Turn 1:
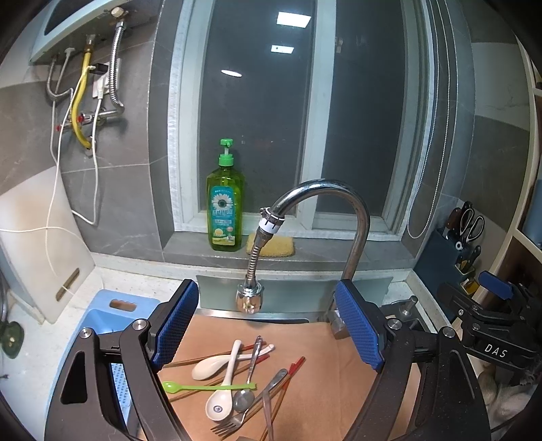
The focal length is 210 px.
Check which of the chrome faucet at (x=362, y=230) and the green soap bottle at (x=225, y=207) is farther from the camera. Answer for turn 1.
The green soap bottle
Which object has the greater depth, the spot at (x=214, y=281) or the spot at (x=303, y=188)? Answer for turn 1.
The spot at (x=214, y=281)
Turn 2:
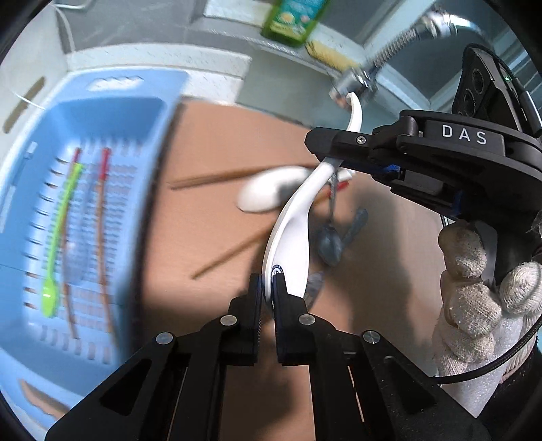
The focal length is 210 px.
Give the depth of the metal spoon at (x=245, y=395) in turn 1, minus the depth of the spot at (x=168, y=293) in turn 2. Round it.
10 cm
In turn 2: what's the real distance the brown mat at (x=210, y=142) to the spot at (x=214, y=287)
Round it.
16 cm
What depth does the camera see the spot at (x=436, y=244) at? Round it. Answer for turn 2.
32 cm
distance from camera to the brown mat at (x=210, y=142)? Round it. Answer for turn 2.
22 cm
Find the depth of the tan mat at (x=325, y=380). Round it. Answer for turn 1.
29 cm
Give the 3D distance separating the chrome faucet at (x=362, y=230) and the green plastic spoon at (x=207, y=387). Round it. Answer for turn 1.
38 cm
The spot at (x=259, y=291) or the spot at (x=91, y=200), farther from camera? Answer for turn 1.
The spot at (x=91, y=200)
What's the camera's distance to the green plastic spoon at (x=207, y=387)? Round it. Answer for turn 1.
26 cm
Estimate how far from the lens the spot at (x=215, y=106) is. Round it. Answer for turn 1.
47 cm
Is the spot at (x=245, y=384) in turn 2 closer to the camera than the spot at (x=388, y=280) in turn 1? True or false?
True
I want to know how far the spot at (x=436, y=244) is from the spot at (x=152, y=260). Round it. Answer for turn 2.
47 cm
